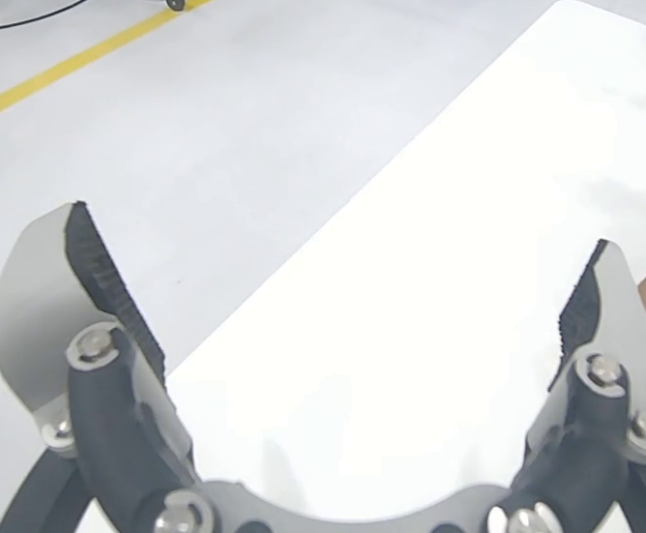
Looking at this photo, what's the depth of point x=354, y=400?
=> 31.4 centimeters.
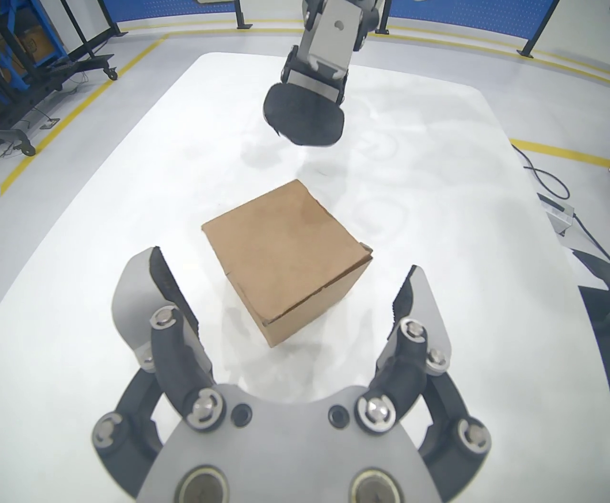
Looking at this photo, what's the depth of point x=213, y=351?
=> 18.5 centimeters.
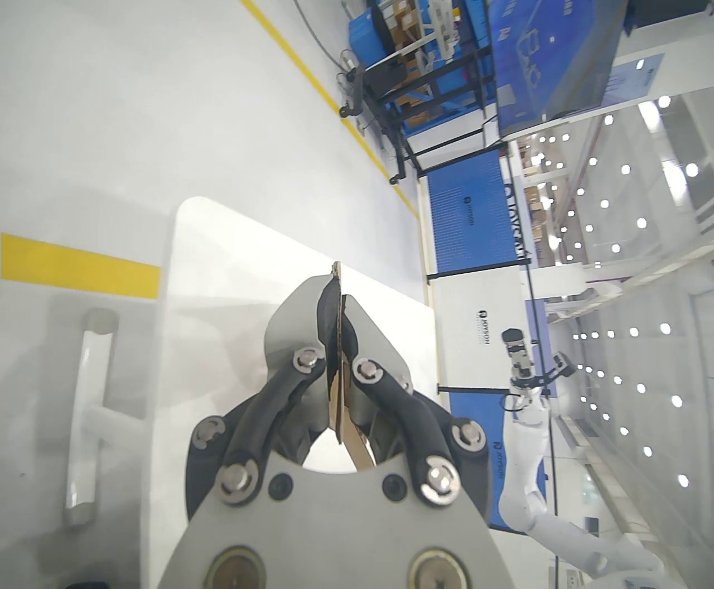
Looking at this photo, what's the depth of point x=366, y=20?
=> 222.4 centimeters.
